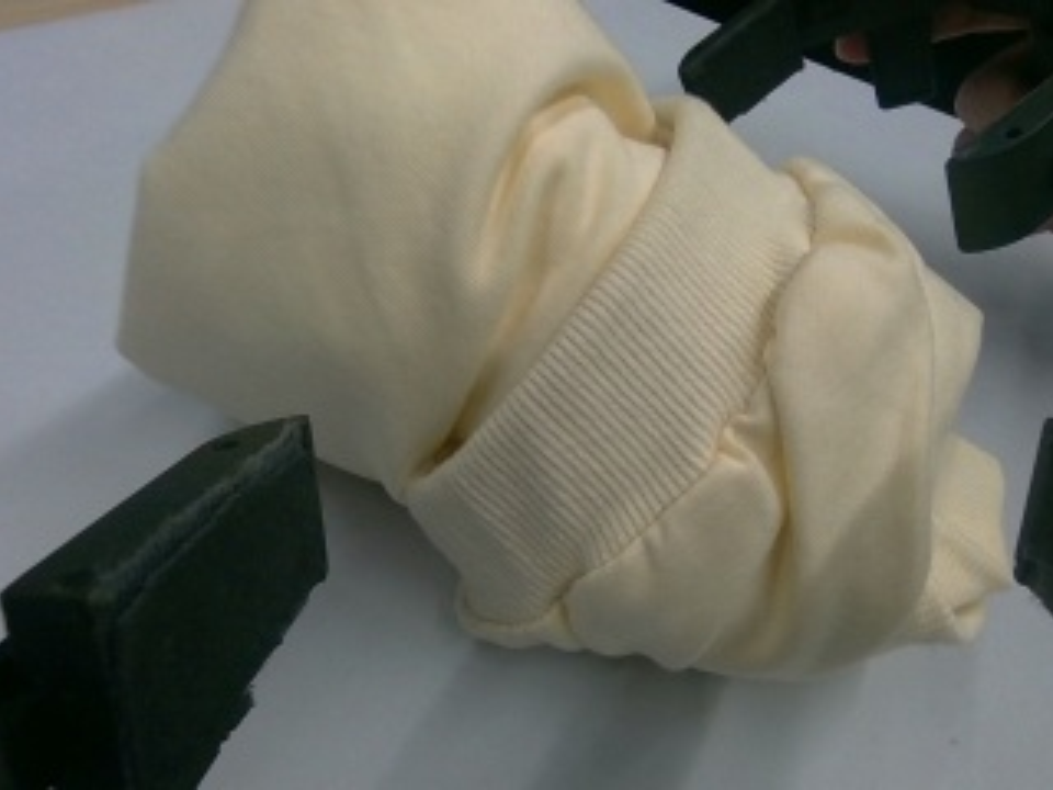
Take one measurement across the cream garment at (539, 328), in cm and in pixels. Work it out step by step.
True size ~ 16.0 cm
Opposite edges: (196, 105), (979, 614)
Size in pixels = sqrt((979 - 196)**2 + (614 - 105)**2) = 934 px
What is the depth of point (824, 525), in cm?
11.0
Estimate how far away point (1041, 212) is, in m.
0.136
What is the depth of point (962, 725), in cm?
15.7
